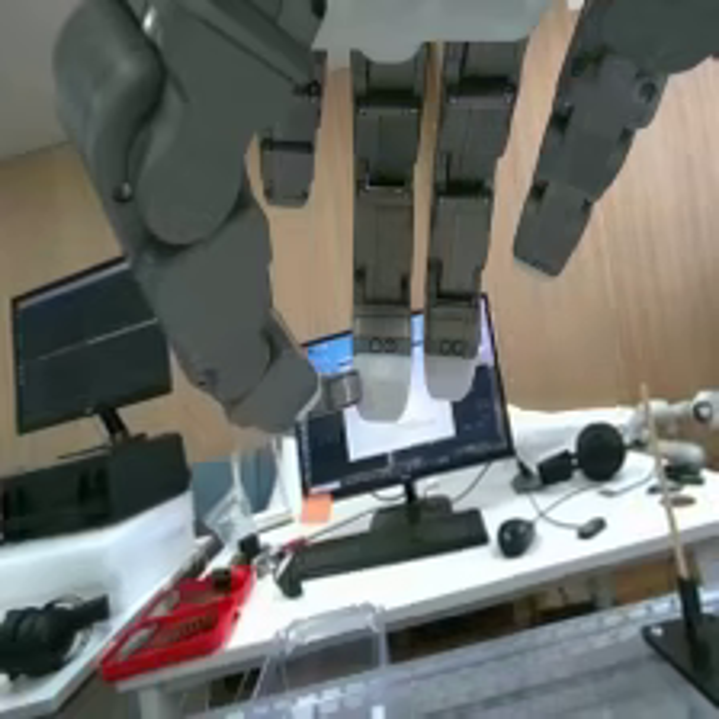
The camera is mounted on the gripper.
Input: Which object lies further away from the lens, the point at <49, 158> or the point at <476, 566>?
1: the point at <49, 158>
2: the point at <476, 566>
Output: 1: the point at <49, 158>
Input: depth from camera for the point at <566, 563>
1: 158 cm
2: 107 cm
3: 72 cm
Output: 3: 72 cm
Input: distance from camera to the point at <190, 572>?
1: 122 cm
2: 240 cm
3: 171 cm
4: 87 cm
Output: 1: 122 cm
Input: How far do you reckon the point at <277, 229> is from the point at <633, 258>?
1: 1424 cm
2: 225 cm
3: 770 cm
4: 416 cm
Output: 2: 225 cm
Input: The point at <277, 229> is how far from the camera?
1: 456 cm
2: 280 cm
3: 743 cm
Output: 2: 280 cm
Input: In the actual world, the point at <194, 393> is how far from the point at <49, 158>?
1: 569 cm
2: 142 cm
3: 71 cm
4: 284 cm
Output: 2: 142 cm
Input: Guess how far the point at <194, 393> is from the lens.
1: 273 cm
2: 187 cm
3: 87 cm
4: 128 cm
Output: 1: 273 cm
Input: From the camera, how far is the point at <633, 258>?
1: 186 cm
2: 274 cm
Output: 2: 274 cm
